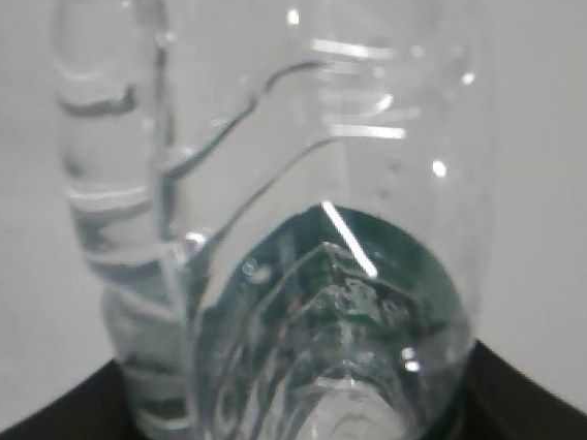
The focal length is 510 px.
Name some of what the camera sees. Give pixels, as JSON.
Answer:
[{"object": "bottle", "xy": [303, 238]}]

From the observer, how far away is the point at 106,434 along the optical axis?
0.222ft

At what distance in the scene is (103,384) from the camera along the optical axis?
0.267 ft

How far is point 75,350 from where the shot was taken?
252 millimetres

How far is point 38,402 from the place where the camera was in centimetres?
23.3

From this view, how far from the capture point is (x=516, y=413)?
0.07 metres

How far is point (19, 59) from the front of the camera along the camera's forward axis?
0.21m

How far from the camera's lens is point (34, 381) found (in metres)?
0.23

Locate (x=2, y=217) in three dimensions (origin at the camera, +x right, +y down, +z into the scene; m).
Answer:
(-0.116, -0.001, 0.207)

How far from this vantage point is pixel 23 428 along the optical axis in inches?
2.76
